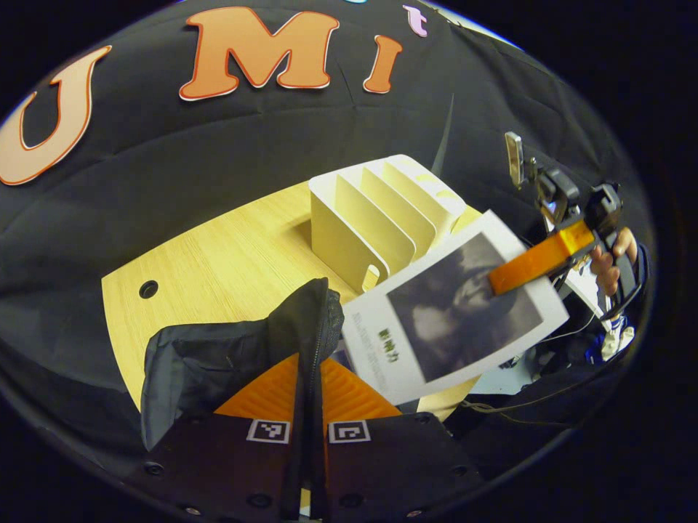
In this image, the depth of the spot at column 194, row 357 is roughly 10.6 inches.
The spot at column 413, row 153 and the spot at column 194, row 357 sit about 53.3 inches from each other.
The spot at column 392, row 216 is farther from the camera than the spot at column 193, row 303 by 5.6 inches.
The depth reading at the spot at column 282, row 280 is 19.8 inches.
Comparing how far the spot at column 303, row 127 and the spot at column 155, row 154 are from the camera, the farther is the spot at column 303, row 127.
